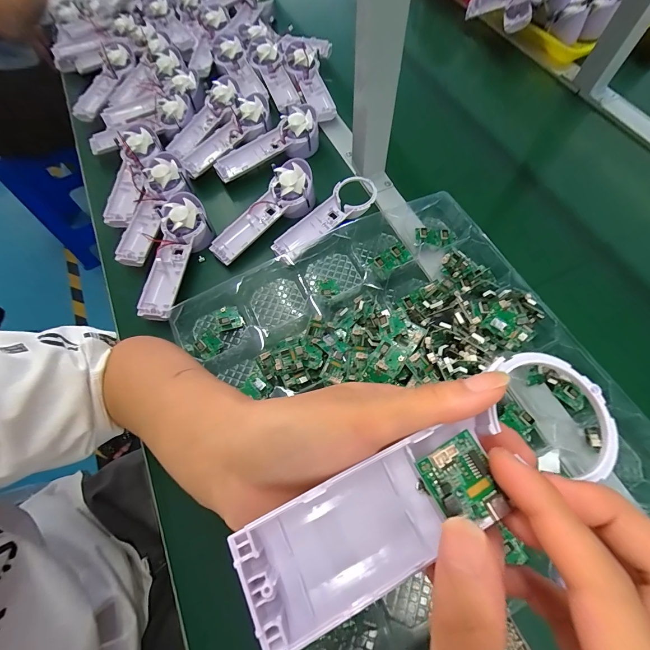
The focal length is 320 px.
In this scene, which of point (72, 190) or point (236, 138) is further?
point (72, 190)

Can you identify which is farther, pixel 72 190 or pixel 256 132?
pixel 72 190

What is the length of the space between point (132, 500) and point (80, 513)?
0.239 feet

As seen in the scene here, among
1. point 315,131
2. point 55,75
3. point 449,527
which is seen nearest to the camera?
point 449,527

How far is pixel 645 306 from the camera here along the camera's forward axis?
842 mm

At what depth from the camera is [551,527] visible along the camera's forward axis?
107 mm

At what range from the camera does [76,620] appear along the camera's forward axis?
0.929 ft

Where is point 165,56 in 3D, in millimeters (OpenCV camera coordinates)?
(-284, -475, 568)

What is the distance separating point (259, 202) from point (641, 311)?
103.1 cm

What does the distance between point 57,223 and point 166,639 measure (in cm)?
130.2

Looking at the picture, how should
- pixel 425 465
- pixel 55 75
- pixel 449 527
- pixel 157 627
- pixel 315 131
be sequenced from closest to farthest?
pixel 449 527
pixel 425 465
pixel 157 627
pixel 315 131
pixel 55 75

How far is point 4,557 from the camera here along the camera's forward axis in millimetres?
227

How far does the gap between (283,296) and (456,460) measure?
0.309m

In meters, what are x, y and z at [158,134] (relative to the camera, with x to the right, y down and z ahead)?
(-0.272, -0.310, 0.522)

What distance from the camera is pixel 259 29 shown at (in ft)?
1.963

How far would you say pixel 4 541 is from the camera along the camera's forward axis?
0.748 ft

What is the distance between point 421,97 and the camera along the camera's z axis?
0.641 metres

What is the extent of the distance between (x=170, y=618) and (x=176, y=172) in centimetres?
55.9

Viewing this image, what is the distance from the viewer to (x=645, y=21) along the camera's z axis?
0.460 metres

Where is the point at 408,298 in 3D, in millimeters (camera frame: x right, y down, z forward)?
(100, -31, 384)

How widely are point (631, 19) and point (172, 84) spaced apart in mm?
704

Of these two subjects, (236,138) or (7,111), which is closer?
(236,138)

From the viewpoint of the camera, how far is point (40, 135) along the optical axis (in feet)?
2.798
